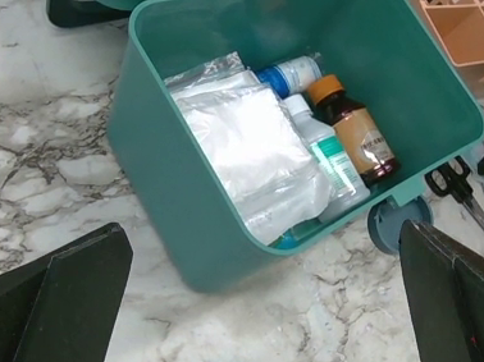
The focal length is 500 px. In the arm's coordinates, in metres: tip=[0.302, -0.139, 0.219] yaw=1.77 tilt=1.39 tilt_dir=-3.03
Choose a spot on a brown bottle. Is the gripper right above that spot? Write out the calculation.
Brown bottle: pixel (347, 115)
Spot straight below the gripper: (135, 342)
Error right in the picture ≈ 0.138 m
Error up in the picture ≈ 0.181 m
Picture right, in the arm's axes = (cos(yaw), sin(yaw)) = (cos(1.77), sin(1.77)) = (-0.198, 0.980)
Picture up, in the arm's axes = (-sin(yaw), cos(yaw)) = (-0.980, -0.198)
Move = error right × picture right + error up × picture up = 0.138 × (-0.198, 0.980) + 0.181 × (-0.980, -0.198) = (-0.205, 0.099) m
Goal = tip + move = (0.302, -0.139) + (-0.205, 0.099) = (0.097, -0.040) m
Length of the move = √((-0.205)² + 0.099²) = 0.228 m
Lined up (within 0.02 m)? 0.228 ≥ 0.02, so no
